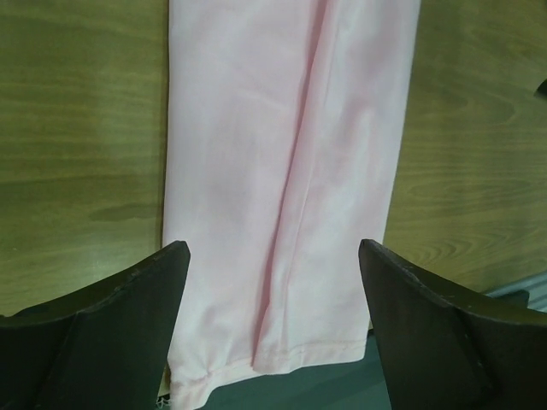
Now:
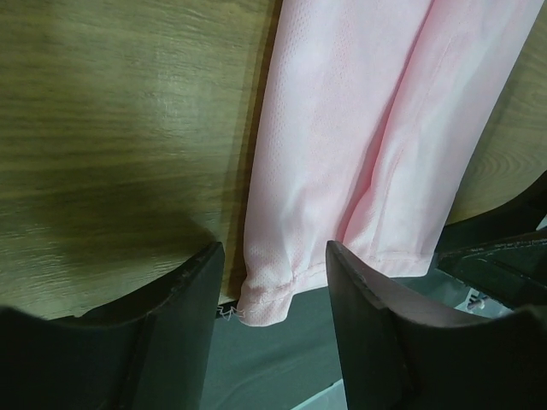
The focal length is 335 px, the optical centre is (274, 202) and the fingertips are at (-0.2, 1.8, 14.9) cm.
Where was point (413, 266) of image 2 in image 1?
[342, 353]
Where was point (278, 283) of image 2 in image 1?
[192, 378]
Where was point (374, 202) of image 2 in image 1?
[272, 311]
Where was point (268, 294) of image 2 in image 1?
[185, 387]
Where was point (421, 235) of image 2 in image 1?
[345, 325]
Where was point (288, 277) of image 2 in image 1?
[202, 373]
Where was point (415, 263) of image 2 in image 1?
[344, 350]
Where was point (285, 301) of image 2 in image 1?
[201, 392]
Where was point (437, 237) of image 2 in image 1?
[365, 324]
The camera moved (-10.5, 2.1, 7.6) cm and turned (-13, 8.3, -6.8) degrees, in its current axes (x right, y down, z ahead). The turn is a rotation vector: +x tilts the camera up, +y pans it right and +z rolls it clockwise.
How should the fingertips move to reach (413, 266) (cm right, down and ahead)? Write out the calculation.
Match in image 1: (342, 353)
Lens distortion: small
Without the rotation = (342, 353) rotated by (13, -8.3, 6.8) degrees = (277, 271)
Parallax in x = 277 - 413 = -136 px
Pixels from centre = 277 - 274 = 3 px
Depth = (focal length * move right - pixels from centre * move ahead) / parallax = (335 * (-10.5) - 3 * 7.6) / (-136) = (-3517.5 - 22.8) / (-136) = -3540.3 / (-136) = 26.0 cm
Right of the camera = (x - centre x) * depth / focal length = (413 - 274) * 26.0 / 335 = 10.8 cm
Down from the camera = (y - centre y) * depth / focal length = (266 - 202) * 26.0 / 335 = 5.0 cm
From the fingertips = (right, down, depth) - fingertips = (10.8, 5.0, 26.0) - (-0.2, 1.8, 14.9) = (11.0, 3.2, 11.1) cm
Is that point where the fingertips would close? no
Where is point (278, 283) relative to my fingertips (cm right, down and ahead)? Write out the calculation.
Match in image 1: (192, 378)
Lens distortion: small
Without the rotation = (192, 378) rotated by (13, -8.3, 6.8) degrees = (132, 283)
Parallax in x = 132 - 278 = -146 px
Pixels from centre = 132 - 274 = -142 px
Depth = (focal length * move right - pixels from centre * move ahead) / parallax = (335 * (-10.5) - (-142) * 7.6) / (-146) = (-3517.5 - (-1079.2)) / (-146) = -2438.3 / (-146) = 16.7 cm
Right of the camera = (x - centre x) * depth / focal length = (278 - 274) * 16.7 / 335 = 0.2 cm
Down from the camera = (y - centre y) * depth / focal length = (283 - 202) * 16.7 / 335 = 4.0 cm
From the fingertips = (right, down, depth) - fingertips = (0.2, 4.0, 16.7) - (-0.2, 1.8, 14.9) = (0.4, 2.2, 1.8) cm
Is that point where the fingertips would close? no
